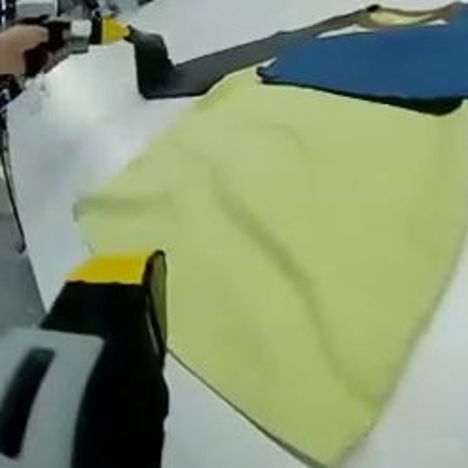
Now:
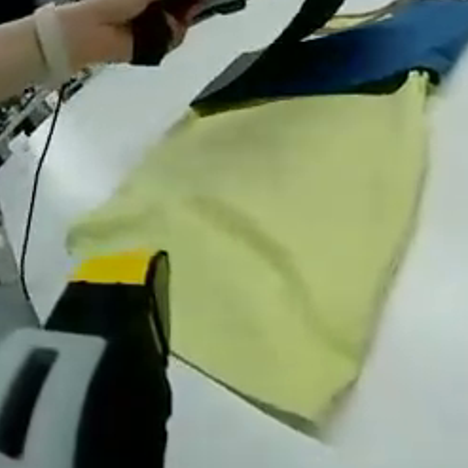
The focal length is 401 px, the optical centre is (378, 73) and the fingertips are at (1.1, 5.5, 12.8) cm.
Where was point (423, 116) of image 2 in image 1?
out of view
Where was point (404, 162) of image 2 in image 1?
[448, 196]
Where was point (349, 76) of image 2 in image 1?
[395, 86]
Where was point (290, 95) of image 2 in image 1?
[329, 92]
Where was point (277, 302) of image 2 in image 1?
[295, 327]
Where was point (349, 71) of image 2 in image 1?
[396, 79]
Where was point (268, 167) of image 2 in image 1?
[296, 171]
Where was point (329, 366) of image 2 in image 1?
[346, 409]
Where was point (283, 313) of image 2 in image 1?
[301, 341]
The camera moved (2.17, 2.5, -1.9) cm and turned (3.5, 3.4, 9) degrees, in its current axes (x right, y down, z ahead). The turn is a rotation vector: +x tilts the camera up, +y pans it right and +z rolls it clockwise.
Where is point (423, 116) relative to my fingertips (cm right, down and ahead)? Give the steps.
In image 1: out of view, so can't triangulate
Depth by eye ≈ 26.0 cm
Right of the camera = (x - centre x) · depth / focal length = (423 - 378) · 26.0 / 401 = 2.9 cm
Down from the camera = (y - centre y) · depth / focal length = (116 - 73) · 26.0 / 401 = 2.8 cm
Offset = (right, down, depth) - fingertips = (2.9, 2.8, 26.0) - (1.1, 5.5, 12.8) = (1.8, -2.7, 13.2) cm
Would the fingertips close on that exact spot? no
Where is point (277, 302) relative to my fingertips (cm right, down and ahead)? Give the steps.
In image 1: (295, 327)
Lens distortion: too large to triangulate
Depth by eye ≈ 17.1 cm
Right of the camera ≈ -5.0 cm
Down from the camera ≈ 11.4 cm
Offset = (right, down, depth) - fingertips = (-5.0, 11.4, 17.1) - (1.1, 5.5, 12.8) = (-6.1, 5.9, 4.3) cm
Would the fingertips close on that exact spot? no
